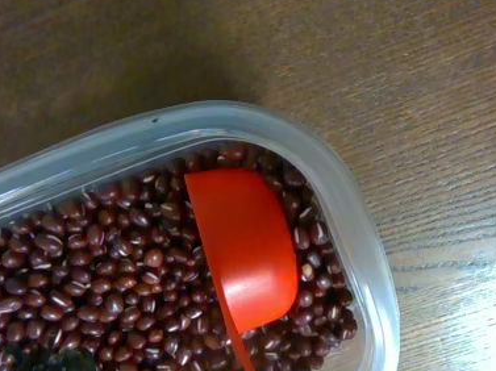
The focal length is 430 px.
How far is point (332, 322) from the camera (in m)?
0.160
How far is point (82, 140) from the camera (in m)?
0.118
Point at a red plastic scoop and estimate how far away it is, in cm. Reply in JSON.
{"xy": [249, 250], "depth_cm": 14.0}
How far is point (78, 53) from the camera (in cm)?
17.9
